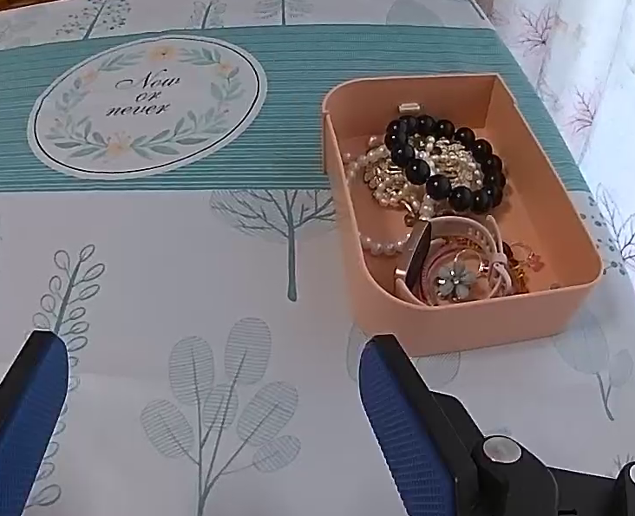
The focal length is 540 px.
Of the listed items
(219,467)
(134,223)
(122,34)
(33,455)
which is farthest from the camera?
(122,34)

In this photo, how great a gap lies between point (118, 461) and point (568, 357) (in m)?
0.240

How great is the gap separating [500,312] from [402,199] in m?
0.108

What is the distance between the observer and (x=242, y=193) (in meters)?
0.343

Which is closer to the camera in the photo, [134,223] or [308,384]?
[308,384]

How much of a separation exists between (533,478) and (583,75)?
63.1 cm

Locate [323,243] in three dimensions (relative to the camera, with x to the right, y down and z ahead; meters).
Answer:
(0.003, -0.009, 0.318)

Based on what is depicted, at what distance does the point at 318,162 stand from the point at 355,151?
0.027 metres

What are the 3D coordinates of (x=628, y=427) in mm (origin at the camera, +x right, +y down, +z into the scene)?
(172, 92, 243)

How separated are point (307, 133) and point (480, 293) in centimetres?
17.4

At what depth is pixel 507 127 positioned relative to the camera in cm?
34.3

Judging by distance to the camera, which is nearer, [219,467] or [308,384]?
[219,467]

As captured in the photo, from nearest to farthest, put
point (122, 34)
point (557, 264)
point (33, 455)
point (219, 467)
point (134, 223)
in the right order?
point (33, 455)
point (219, 467)
point (557, 264)
point (134, 223)
point (122, 34)

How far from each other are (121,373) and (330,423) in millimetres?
110

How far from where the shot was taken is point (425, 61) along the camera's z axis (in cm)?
44.9

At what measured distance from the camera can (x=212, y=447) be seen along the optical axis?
0.240 m

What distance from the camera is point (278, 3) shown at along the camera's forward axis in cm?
52.3

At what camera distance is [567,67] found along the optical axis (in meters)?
0.581

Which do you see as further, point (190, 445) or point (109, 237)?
point (109, 237)

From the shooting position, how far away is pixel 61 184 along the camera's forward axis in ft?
1.144

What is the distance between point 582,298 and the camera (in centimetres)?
25.2

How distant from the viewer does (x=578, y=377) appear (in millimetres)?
262

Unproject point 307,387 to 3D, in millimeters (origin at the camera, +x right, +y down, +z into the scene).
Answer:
(-4, 64, 261)
